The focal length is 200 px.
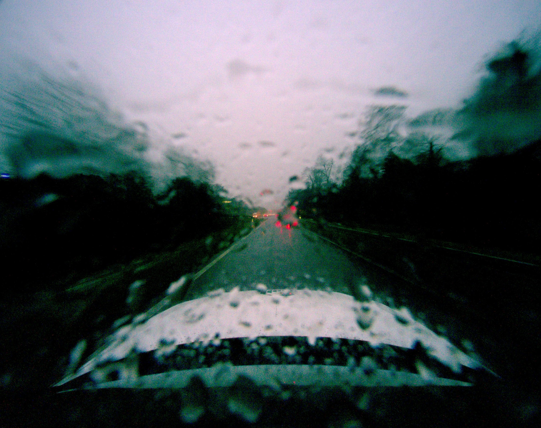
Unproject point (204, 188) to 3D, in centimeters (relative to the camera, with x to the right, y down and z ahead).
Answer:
(-711, -244, 2075)

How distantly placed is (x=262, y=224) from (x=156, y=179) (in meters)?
18.7

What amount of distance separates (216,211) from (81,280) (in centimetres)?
1775

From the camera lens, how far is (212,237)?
14.4 meters

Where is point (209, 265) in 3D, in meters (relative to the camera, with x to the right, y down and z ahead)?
(-2.00, 1.58, 6.20)

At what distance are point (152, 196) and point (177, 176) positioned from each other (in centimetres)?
537

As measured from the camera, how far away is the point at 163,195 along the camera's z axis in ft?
47.1

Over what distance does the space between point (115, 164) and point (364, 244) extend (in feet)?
42.6

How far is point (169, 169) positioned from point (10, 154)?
8.52 meters

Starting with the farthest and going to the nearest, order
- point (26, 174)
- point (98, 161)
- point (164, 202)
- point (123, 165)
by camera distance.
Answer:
point (164, 202) → point (123, 165) → point (98, 161) → point (26, 174)

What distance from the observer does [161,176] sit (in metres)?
14.1

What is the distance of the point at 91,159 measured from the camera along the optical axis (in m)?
9.43

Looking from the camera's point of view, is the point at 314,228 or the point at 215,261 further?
the point at 314,228

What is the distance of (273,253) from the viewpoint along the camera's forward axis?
313 inches

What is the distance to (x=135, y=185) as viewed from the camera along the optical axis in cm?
1112

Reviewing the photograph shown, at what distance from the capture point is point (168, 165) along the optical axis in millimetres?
15513

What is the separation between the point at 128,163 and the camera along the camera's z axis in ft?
34.9

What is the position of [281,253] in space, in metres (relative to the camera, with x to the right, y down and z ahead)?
(0.27, 1.54, 7.76)

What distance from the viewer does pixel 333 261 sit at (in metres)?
6.34

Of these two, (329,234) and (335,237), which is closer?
(335,237)

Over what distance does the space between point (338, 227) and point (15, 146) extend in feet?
57.1

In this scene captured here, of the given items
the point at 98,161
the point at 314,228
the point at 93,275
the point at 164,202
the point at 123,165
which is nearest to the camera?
the point at 93,275

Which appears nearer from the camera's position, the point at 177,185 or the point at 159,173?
the point at 159,173
